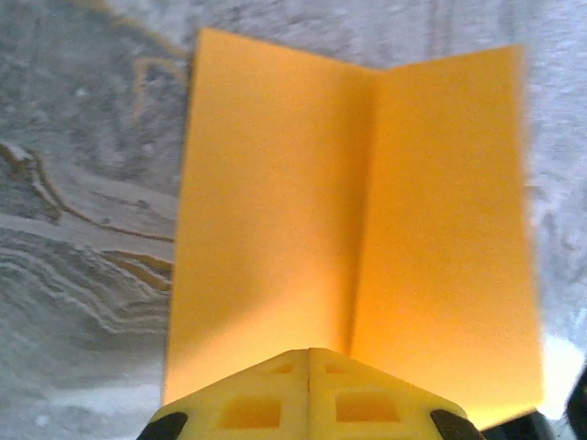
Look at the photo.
Of the surface at column 278, row 273 and the surface at column 99, row 192, which sits deeper in the scene?
The surface at column 278, row 273.
From the camera's point of view, is the surface at column 224, row 437 or the surface at column 579, row 43 farther away?
The surface at column 579, row 43.
nearer the camera? the surface at column 316, row 268 or the surface at column 52, row 372
The surface at column 52, row 372.
What's the camera's distance to the surface at column 497, row 30? A rough figure will do.
~113mm.
